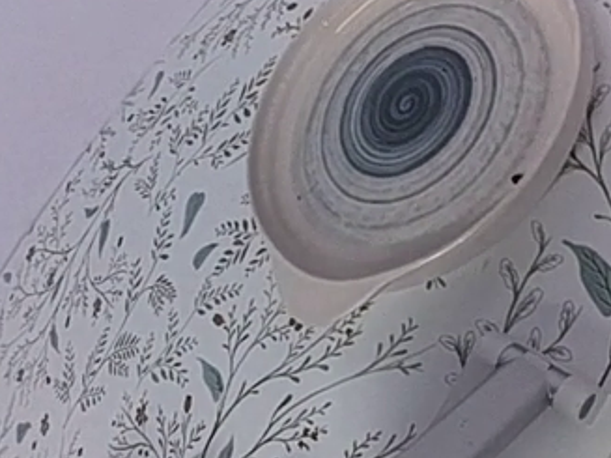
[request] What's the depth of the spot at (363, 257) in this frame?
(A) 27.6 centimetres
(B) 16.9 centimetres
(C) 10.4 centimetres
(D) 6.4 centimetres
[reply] A
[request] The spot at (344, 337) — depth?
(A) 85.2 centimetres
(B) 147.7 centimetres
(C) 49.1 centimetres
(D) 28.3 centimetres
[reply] D
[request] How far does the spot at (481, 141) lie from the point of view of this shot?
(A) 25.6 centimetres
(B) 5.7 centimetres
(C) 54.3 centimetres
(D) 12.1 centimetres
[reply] A
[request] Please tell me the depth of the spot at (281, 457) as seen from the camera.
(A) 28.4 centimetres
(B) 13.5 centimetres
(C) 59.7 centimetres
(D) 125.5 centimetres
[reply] A
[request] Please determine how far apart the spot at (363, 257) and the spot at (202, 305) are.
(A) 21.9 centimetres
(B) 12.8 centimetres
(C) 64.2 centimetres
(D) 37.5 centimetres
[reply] B
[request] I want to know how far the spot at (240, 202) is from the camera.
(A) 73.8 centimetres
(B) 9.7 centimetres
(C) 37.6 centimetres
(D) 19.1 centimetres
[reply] C
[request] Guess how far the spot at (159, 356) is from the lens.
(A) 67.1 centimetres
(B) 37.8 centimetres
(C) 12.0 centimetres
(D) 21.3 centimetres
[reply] B
